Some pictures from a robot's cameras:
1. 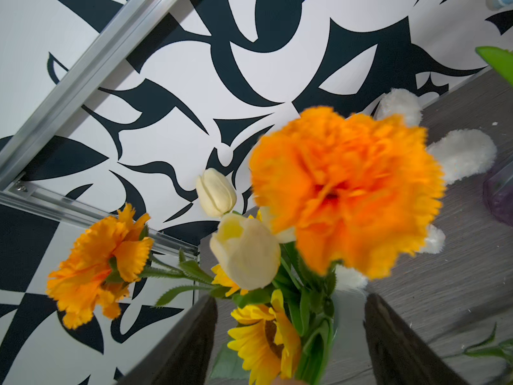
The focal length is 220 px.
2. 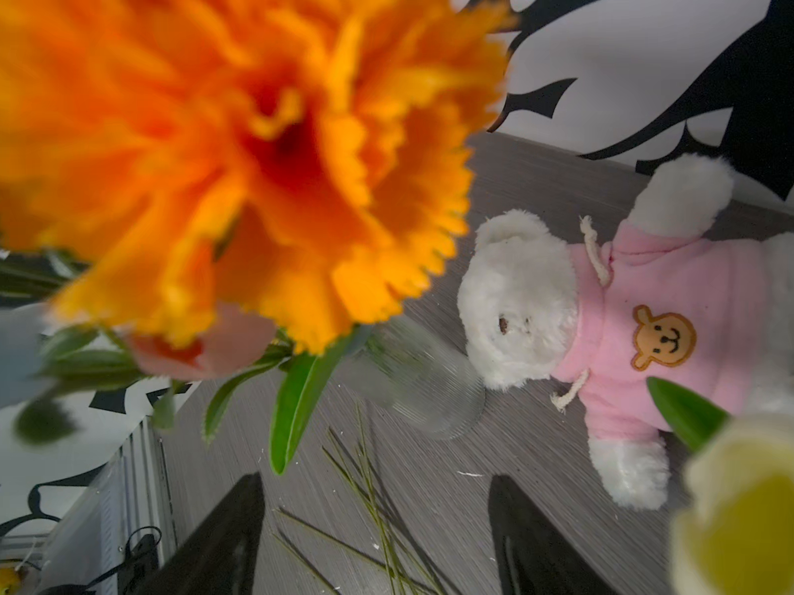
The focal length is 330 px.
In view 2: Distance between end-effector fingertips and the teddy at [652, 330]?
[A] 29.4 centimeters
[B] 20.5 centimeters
B
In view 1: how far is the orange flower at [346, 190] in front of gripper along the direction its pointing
1.4 centimeters
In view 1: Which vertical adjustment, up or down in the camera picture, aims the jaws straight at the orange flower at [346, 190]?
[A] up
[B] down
A
